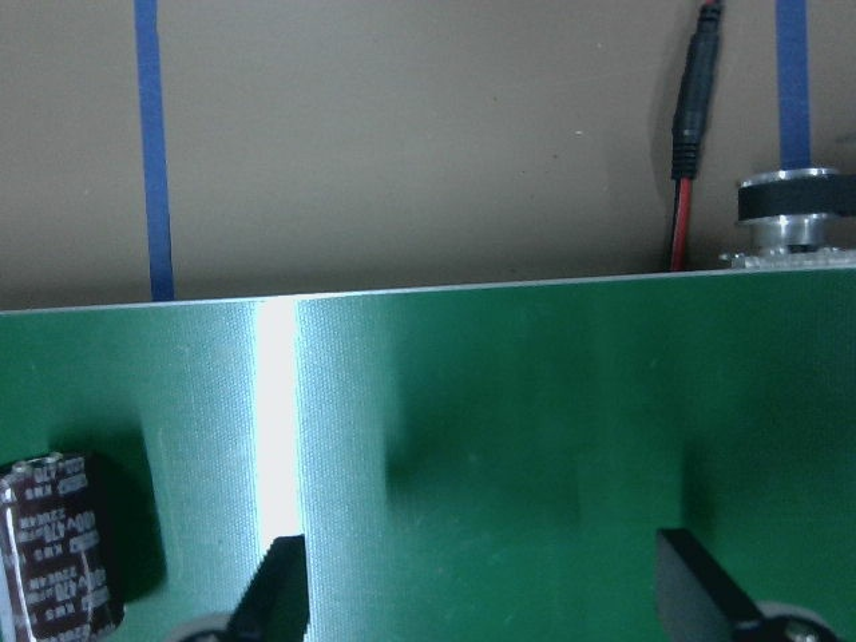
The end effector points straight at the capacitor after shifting 0.118 m left and 0.021 m down.
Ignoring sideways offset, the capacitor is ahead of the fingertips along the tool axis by 0.015 m.
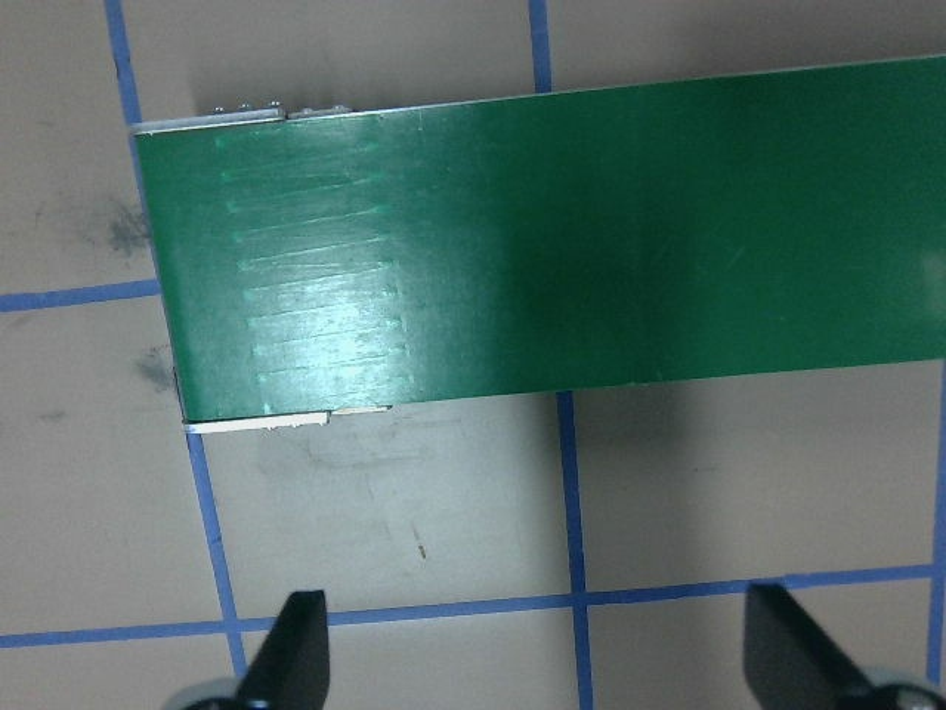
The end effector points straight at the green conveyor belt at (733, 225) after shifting 0.120 m right and 0.105 m up.
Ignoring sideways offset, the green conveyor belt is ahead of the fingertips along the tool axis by 0.203 m.
